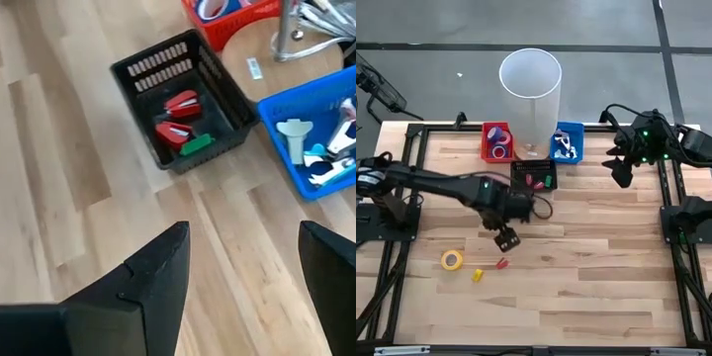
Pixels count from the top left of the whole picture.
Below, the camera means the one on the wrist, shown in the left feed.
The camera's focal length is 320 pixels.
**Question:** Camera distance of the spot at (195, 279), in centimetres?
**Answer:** Approx. 31.5 centimetres

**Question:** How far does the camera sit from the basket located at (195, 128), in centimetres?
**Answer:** Approx. 38.2 centimetres

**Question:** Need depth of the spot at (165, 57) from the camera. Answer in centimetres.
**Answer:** Approx. 38.9 centimetres

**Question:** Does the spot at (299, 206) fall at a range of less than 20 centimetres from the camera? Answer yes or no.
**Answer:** No

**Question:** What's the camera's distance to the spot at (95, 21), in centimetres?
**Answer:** Approx. 50.1 centimetres

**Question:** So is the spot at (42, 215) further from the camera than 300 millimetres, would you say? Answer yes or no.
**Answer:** Yes

